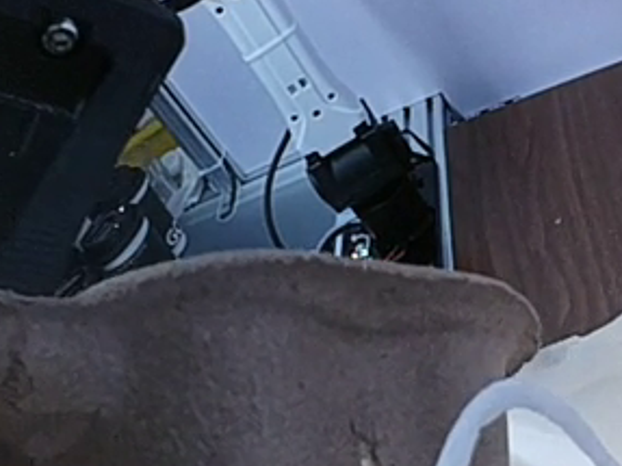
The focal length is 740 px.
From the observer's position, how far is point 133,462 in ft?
0.319

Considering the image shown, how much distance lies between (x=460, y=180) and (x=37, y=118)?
24.92 inches

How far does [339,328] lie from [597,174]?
589 millimetres

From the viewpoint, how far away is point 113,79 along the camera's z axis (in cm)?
13.0

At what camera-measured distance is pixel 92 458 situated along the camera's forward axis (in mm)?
97

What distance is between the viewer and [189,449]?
0.097m

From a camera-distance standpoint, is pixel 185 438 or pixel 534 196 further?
pixel 534 196

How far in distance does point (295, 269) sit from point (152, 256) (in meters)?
0.733

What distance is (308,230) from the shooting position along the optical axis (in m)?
0.803

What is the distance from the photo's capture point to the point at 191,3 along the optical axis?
52.3 cm

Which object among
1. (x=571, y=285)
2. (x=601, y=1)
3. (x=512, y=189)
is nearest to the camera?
(x=571, y=285)

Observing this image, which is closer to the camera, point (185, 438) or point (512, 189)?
point (185, 438)

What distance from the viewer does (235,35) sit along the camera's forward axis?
54.5cm

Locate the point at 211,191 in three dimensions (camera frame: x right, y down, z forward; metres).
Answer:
(-0.132, -0.054, 0.968)

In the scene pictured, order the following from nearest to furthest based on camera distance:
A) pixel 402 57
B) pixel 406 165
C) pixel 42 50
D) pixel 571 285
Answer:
1. pixel 42 50
2. pixel 571 285
3. pixel 406 165
4. pixel 402 57

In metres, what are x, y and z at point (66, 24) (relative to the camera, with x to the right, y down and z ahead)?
(-0.044, -0.037, 0.124)

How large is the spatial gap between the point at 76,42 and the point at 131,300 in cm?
5.9

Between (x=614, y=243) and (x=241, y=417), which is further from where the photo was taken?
(x=614, y=243)

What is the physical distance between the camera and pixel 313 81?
1.877ft

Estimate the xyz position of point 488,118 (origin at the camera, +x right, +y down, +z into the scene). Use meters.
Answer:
(0.192, -0.126, 0.780)

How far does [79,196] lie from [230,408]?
49 millimetres

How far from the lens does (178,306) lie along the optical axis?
96mm

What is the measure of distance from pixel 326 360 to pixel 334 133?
0.507 metres
